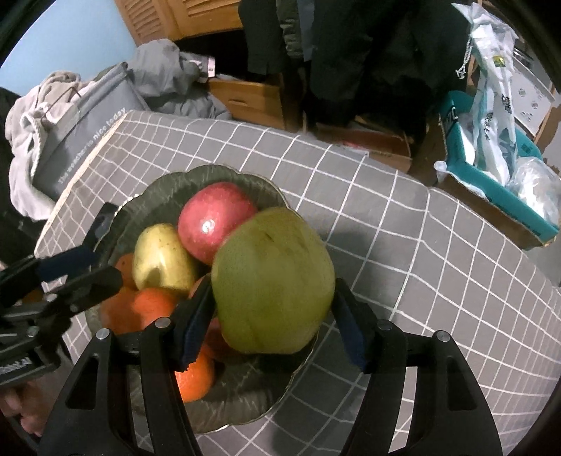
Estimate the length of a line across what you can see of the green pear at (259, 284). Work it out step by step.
Real span ≈ 5.1 cm
Endpoints: (213, 293), (334, 270)
Span in the image = sqrt((334 - 213)^2 + (293 - 270)^2) = 123 px
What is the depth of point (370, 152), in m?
0.486
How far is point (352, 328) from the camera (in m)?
0.073
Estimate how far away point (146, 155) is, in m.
0.298
